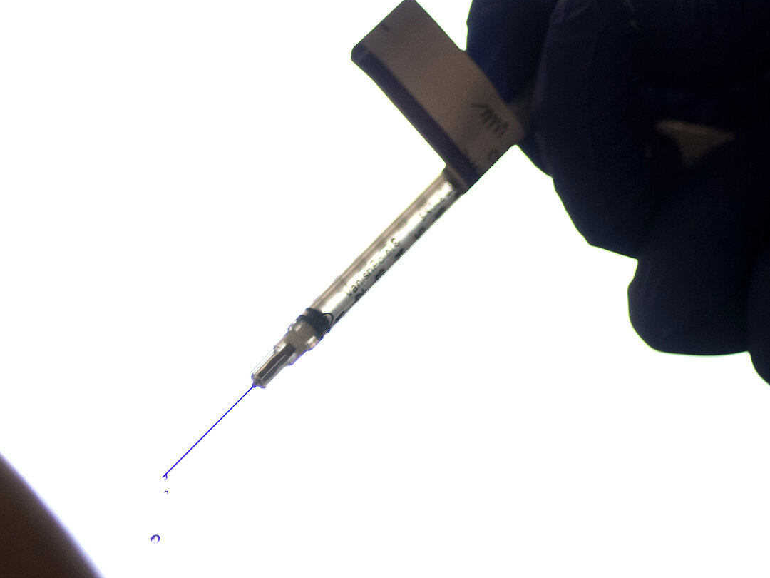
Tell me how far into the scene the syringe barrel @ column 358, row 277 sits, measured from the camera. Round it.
23 cm
